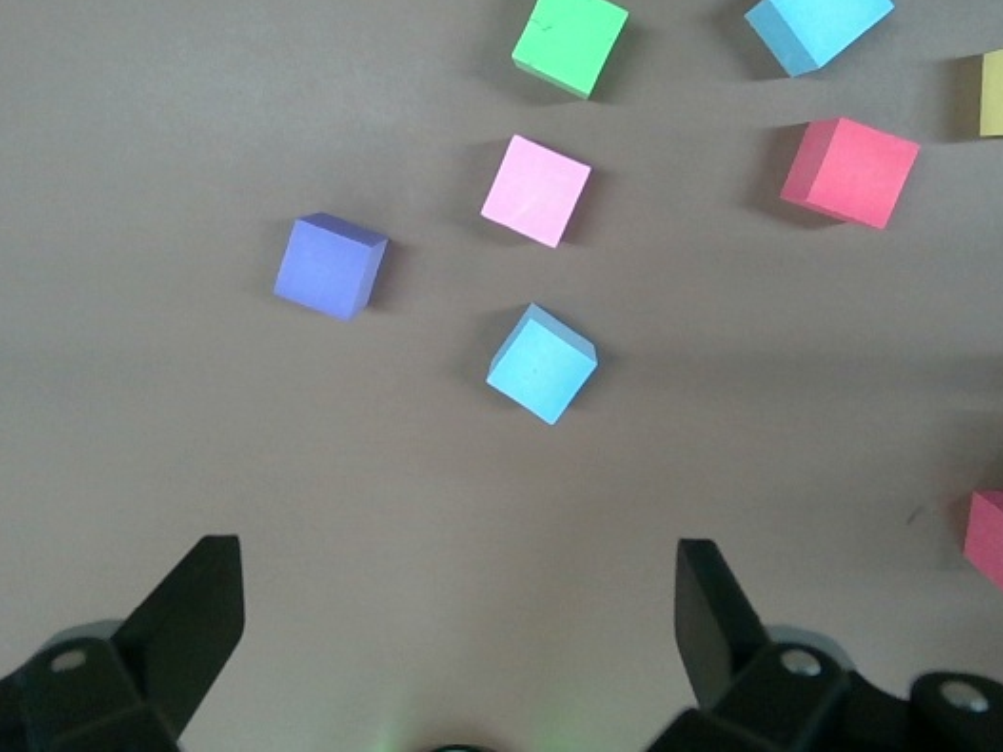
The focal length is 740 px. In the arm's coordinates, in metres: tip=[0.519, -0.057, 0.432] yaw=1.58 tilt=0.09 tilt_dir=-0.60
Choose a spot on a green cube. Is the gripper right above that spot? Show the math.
Green cube: pixel (571, 29)
Going straight down, the gripper lands at: (519, 293)
Offset right in the picture ~ 0.041 m
Offset up in the picture ~ 0.190 m
Picture right, in the arm's axes = (cos(yaw), sin(yaw)) = (cos(1.58), sin(1.58)) = (-0.009, 1.000)
Picture up, in the arm's axes = (-sin(yaw), cos(yaw)) = (-1.000, -0.009)
Move = offset right * picture right + offset up * picture up = 0.041 * (-0.009, 1.000) + 0.190 * (-1.000, -0.009) = (-0.190, 0.039) m
Goal = tip + move = (0.519, -0.057) + (-0.190, 0.039) = (0.329, -0.018) m
Length of the move = sqrt((-0.190)**2 + 0.039**2) = 0.194 m
Lined up (within 0.02 m)? 0.194 >= 0.02, so no
